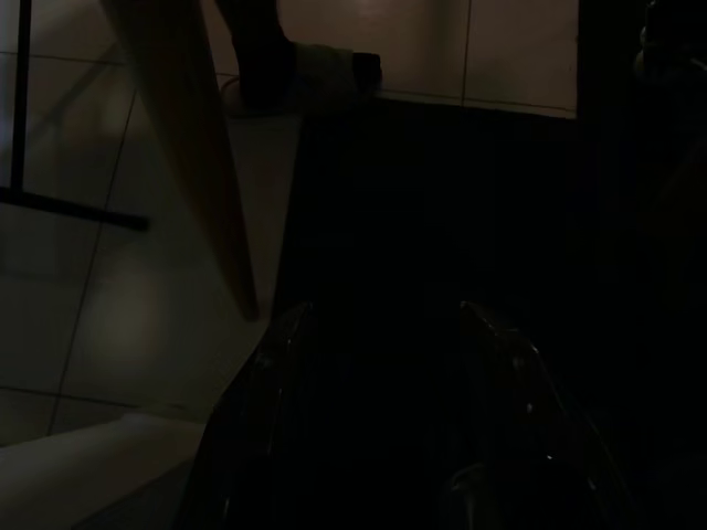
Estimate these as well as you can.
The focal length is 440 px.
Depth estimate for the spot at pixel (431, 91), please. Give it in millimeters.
It's 787 mm away.

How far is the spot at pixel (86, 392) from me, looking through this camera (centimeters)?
Its depth is about 68.4 cm.

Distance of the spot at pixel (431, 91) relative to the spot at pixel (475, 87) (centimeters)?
8.0 cm

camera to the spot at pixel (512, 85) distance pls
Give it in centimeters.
The camera is 78.8 cm from the spot at pixel (512, 85).

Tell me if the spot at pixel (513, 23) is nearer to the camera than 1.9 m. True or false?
true

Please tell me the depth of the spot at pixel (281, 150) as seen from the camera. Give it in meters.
I'd estimate 0.765 m.

